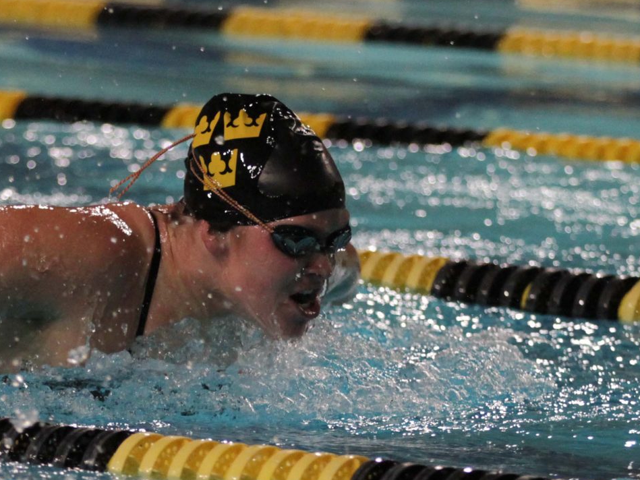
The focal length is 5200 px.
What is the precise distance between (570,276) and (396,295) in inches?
13.3

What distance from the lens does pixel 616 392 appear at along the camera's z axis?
28.4ft

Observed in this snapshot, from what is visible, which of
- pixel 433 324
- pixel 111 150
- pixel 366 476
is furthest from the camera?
pixel 111 150

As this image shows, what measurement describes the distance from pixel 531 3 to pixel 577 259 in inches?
246

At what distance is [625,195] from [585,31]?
163 inches

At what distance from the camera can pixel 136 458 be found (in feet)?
24.1

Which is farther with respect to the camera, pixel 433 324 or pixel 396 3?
pixel 396 3

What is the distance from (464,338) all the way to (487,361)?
285 millimetres

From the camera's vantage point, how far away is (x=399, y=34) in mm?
15149

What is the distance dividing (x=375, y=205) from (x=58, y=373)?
371cm

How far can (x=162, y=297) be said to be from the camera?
7808mm

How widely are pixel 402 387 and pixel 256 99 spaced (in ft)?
2.83

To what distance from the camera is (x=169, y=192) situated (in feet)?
39.4

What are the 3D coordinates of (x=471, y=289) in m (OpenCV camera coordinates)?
(0.29, 0.09, 9.87)

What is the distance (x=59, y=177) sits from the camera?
11.9 metres

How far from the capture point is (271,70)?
14441 mm

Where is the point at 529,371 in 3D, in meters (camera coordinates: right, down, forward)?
(0.36, 0.22, 8.86)

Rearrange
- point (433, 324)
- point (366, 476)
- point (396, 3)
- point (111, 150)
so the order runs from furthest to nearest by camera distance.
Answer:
1. point (396, 3)
2. point (111, 150)
3. point (433, 324)
4. point (366, 476)

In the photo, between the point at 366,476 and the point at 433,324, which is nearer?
the point at 366,476

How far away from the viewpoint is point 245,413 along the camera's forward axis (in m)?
8.18

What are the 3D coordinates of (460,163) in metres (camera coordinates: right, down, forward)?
(0.33, -0.18, 12.28)

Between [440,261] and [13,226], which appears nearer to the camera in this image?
[13,226]

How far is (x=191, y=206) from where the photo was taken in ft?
25.3
